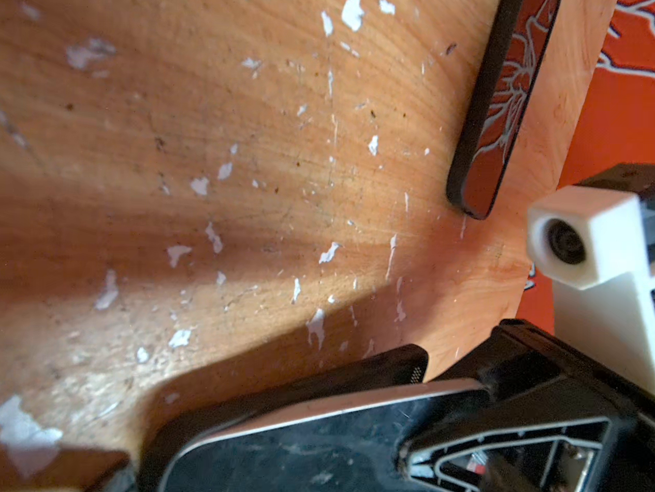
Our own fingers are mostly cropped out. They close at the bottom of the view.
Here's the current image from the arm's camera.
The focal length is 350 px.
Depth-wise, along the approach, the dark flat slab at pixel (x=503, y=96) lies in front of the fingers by 0.164 m.
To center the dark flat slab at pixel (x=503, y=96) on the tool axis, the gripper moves 0.120 m to the right and 0.084 m up.
